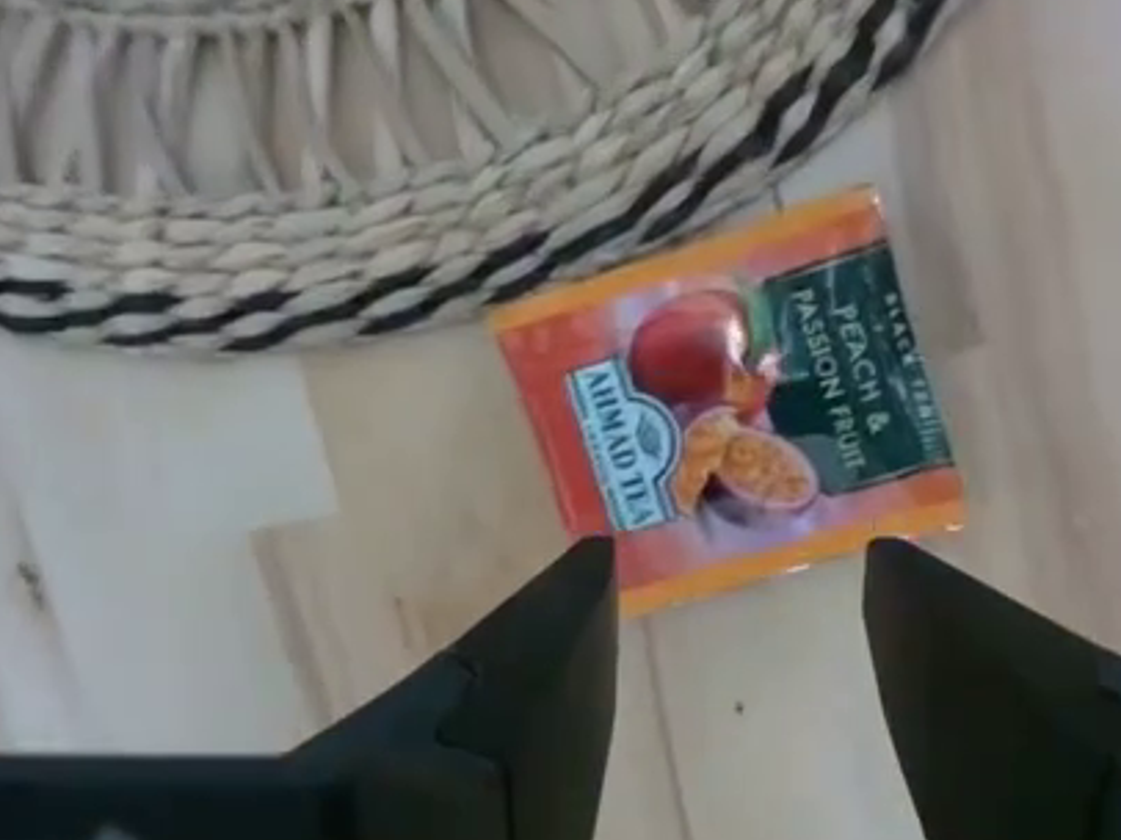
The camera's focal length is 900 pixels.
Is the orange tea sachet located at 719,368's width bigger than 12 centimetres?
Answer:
nope
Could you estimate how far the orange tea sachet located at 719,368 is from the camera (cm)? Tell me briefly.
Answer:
Roughly 17.3 centimetres.
